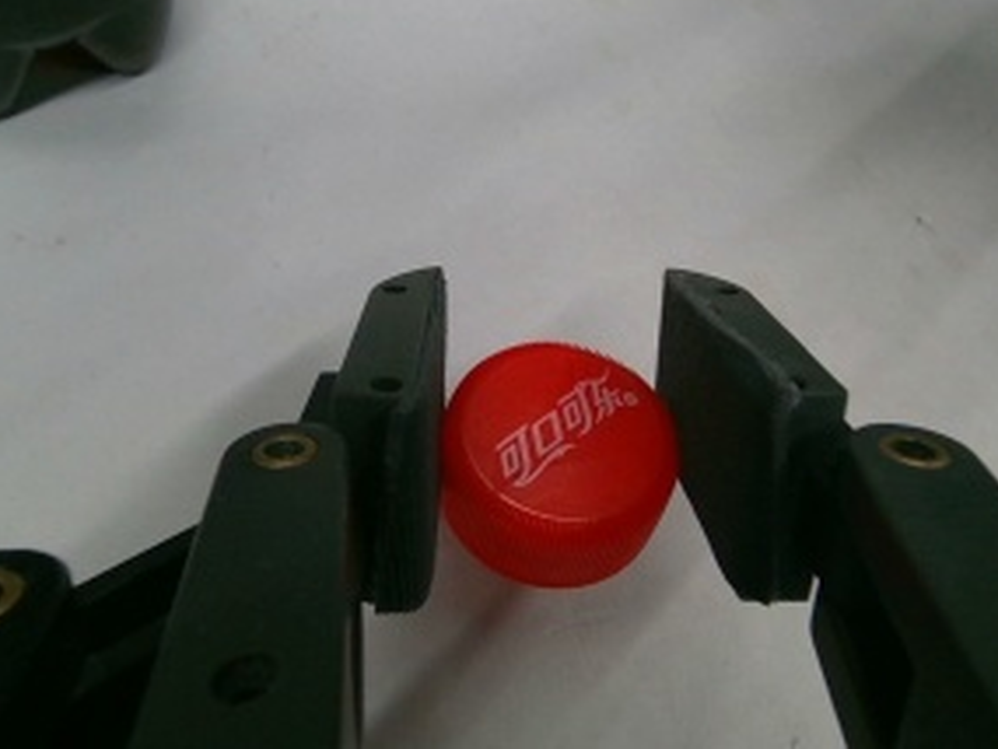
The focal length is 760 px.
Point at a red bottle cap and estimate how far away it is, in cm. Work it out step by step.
Position in the image: (558, 467)
Edges: (560, 344), (560, 586)
Span in the image = 586 - 344 = 242 px
Real span: about 2.9 cm
Depth = focal length * real span / span in the image = 760 * 2.9 / 242 = 9.1 cm
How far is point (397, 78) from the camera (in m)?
0.15
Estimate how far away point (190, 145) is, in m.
0.13
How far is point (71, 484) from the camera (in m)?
0.10
